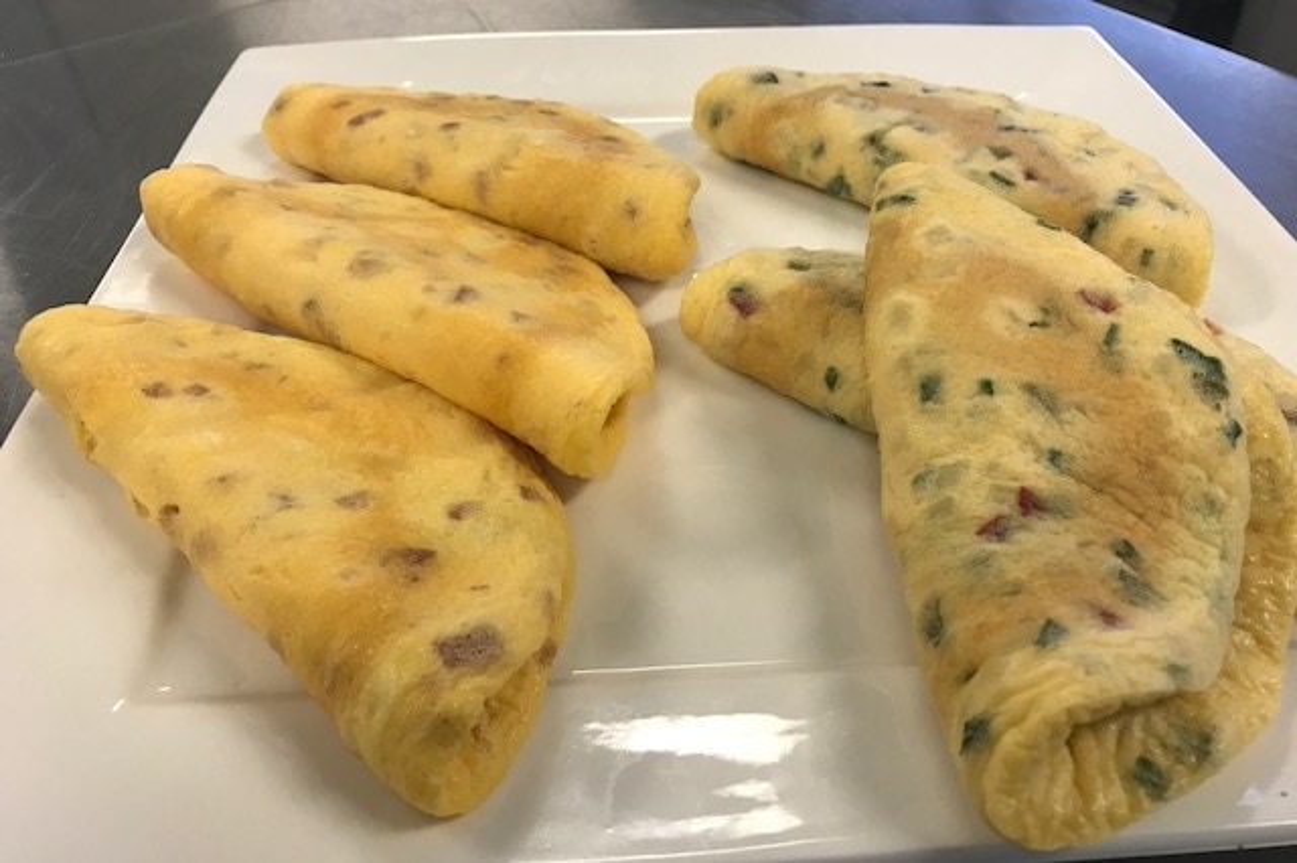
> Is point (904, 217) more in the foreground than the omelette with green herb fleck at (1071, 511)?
No.
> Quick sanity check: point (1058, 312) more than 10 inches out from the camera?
Yes.
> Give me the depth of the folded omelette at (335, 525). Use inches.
About 12.5 inches.
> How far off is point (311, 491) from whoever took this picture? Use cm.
About 32.5 centimeters.
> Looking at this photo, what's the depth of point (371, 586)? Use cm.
About 30.7 centimeters.
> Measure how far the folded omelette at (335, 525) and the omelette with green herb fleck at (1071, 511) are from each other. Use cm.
About 14.0 centimeters.
